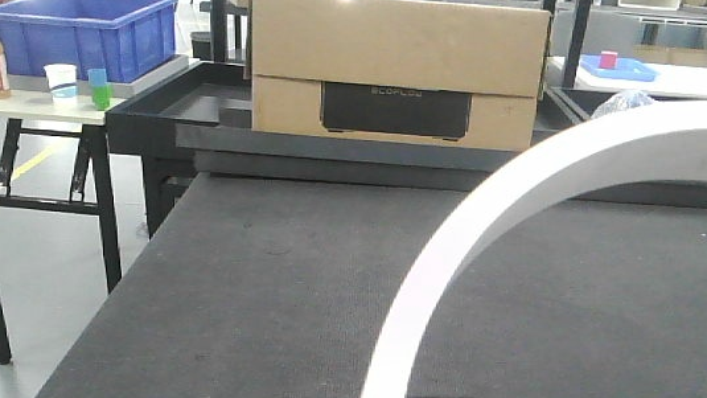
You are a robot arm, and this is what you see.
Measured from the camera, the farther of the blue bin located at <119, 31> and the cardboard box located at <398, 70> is the blue bin.
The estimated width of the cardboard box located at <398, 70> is 0.21 m.
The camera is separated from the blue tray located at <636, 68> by 2.39 m.
